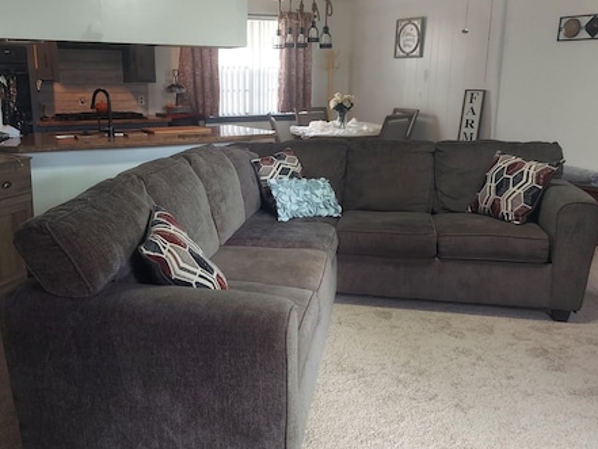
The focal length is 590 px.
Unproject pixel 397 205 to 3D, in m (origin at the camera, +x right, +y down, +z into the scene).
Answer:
(0.64, -0.12, 3.91)

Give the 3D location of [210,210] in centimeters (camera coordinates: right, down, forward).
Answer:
(-44, -7, 289)

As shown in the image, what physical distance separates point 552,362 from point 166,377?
1.97 m

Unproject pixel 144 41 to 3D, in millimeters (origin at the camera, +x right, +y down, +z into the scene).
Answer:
(-1183, -1402, 4441)

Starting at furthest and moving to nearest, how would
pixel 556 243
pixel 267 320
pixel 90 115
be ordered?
pixel 90 115 → pixel 556 243 → pixel 267 320

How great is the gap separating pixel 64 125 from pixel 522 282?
436 cm

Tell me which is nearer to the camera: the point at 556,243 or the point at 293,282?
the point at 293,282

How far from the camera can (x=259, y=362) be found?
1.70 m

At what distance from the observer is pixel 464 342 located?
308 centimetres

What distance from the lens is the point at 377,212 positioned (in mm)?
3844

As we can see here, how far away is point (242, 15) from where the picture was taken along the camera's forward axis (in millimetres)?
4889

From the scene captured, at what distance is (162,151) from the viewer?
4382 millimetres

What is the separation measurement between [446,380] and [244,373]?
1298 mm

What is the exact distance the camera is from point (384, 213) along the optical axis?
3783 millimetres

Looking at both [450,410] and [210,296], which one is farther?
[450,410]

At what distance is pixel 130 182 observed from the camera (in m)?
2.28

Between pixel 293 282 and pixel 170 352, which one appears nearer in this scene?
pixel 170 352

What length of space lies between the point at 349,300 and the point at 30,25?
2.83 m

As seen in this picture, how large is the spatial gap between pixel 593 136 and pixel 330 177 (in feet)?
9.01

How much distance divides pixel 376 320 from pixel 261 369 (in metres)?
1.70

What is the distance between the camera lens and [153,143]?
13.6ft

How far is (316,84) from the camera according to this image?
8.50 meters

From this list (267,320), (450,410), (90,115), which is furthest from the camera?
(90,115)
